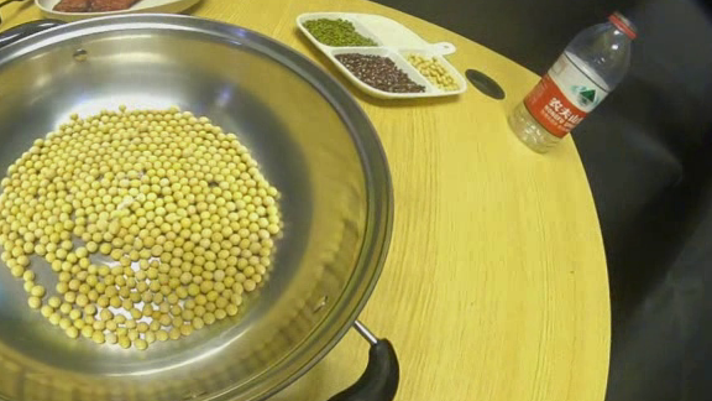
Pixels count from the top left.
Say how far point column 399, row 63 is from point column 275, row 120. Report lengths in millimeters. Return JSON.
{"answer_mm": 233}

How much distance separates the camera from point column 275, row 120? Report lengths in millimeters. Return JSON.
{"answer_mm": 226}

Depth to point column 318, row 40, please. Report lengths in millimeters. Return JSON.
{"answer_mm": 383}

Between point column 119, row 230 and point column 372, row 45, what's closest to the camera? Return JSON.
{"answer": "point column 119, row 230"}

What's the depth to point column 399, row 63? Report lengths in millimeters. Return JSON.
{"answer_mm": 404}

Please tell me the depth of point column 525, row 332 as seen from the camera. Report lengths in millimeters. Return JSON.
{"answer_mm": 269}

